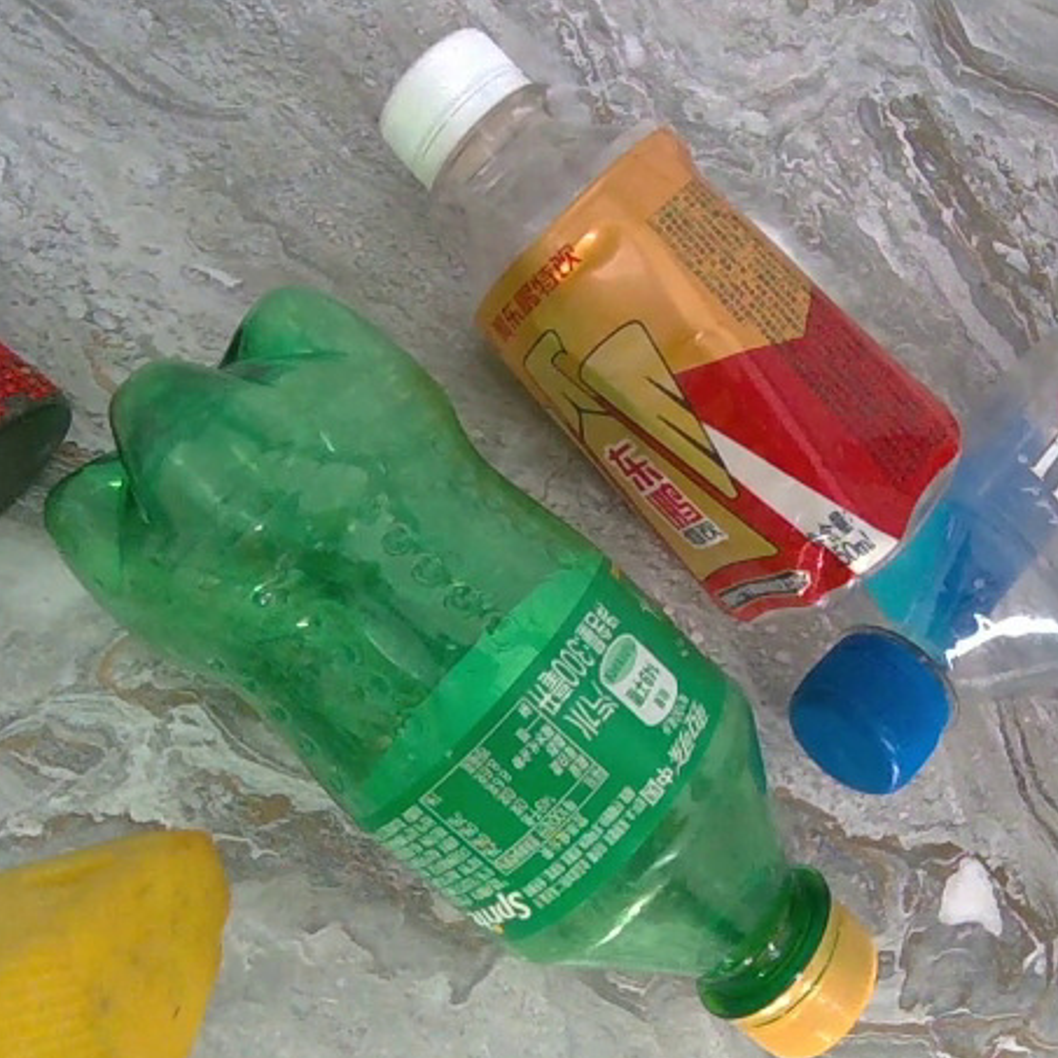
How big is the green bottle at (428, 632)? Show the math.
Physical size ~ 15.9 cm
Edges: (132, 376), (861, 1007)
Size in pixels = sqrt((861 - 132)**2 + (1007 - 376)**2) = 964 px
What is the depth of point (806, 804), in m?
0.22
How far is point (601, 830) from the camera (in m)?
0.14
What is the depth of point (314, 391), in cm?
13.6
